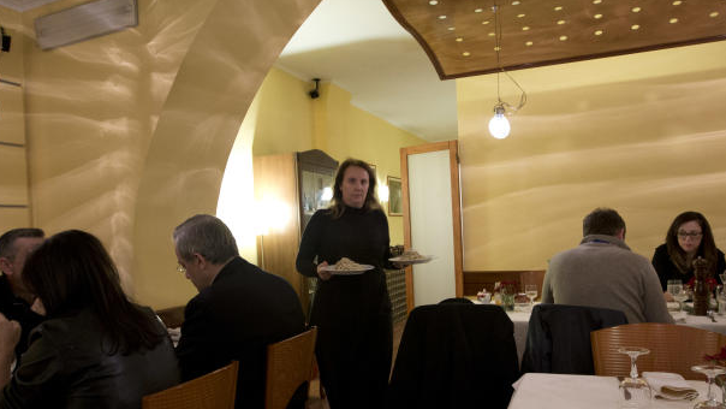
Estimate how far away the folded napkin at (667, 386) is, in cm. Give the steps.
Edge pixels: (644, 380), (698, 386)
True size ≈ 16.5 cm
Size in pixels = √((698 − 644)² + (386 − 380)²) = 54 px
Focal length ≈ 550 px
Distance from the camera = focal length × true size / size in pixels = 550 × 16.5 / 54 = 168.1 cm
